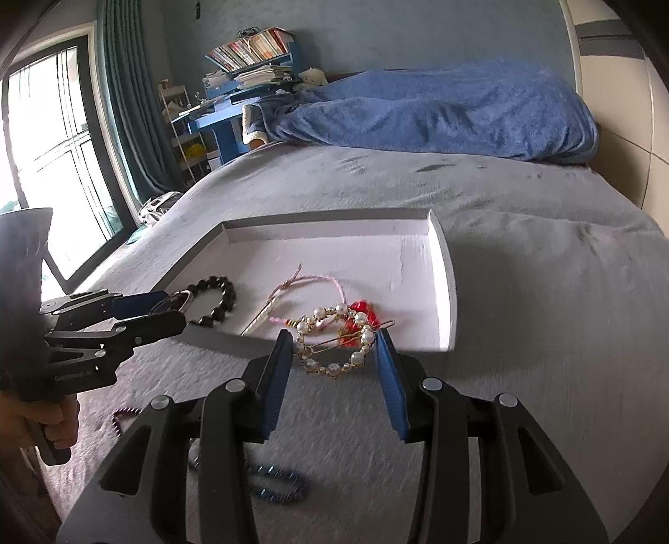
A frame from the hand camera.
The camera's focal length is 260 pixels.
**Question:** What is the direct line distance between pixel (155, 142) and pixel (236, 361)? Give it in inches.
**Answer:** ~83.0 in

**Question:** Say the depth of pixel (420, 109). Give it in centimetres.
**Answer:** That's 70.6 cm.

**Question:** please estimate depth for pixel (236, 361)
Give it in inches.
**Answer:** The depth is 7.7 in.

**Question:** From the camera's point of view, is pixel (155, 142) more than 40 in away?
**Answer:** Yes

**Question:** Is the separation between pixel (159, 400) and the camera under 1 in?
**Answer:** No

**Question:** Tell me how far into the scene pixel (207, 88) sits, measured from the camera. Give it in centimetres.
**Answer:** It's about 137.2 cm away.

